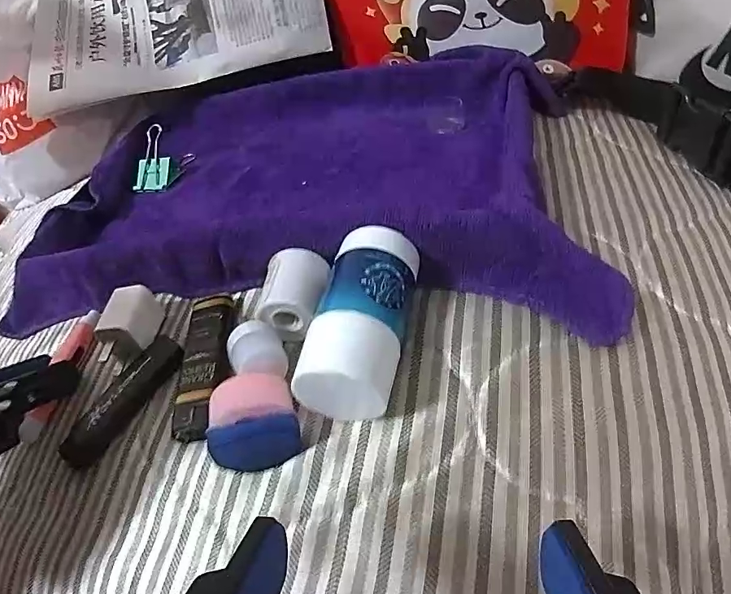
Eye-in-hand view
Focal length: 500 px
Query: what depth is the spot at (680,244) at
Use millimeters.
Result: It's roughly 219 millimeters from the lens.
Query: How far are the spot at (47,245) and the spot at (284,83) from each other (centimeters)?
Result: About 22.1 centimeters, straight-line.
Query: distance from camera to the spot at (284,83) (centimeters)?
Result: Its depth is about 38.6 centimeters.
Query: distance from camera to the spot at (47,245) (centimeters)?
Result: The spot at (47,245) sits about 31.5 centimeters away.
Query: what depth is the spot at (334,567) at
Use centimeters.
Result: 14.7 centimeters, roughly.
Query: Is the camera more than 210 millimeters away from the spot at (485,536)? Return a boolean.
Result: False
